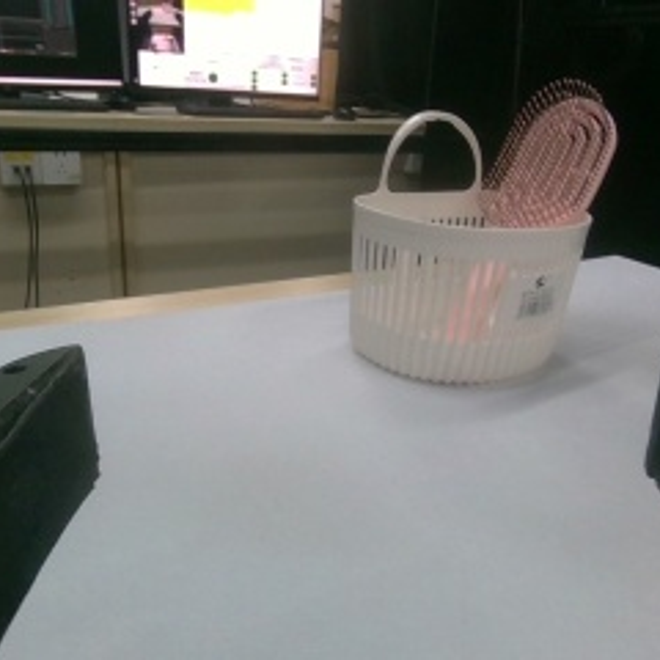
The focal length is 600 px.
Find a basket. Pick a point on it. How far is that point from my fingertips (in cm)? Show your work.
Where the fingertips would meet: at (363, 369), depth ≈ 11.4 cm
Basket: at (463, 281), depth ≈ 33.8 cm
Ahead = object depth − fingertip depth = 33.8 − 11.4 = 22.4 cm
Right of the fingertips ≈ 7.6 cm
Down from the fingertips ≈ -3.5 cm
Distance = √(ahead² + right² + down²) = √(22.4² + 7.6² + (-3.5)²) = 23.9 cm
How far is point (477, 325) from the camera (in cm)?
35.0
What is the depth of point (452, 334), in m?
0.353
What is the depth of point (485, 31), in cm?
136.8
